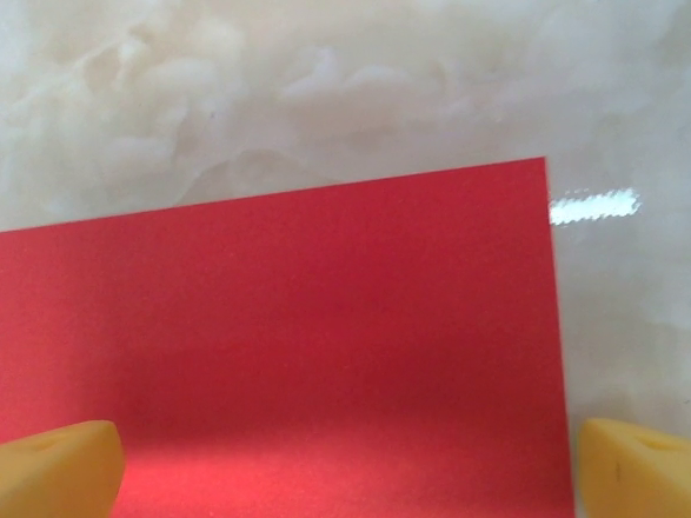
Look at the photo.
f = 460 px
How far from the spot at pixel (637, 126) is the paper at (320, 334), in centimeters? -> That's roughly 7.3 cm.
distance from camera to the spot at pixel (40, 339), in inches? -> Estimated at 4.1 in.
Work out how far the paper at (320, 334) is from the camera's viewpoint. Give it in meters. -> The depth is 0.097 m.
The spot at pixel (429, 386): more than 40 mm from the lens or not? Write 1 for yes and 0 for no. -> 1
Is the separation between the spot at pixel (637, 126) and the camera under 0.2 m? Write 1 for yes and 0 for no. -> 1
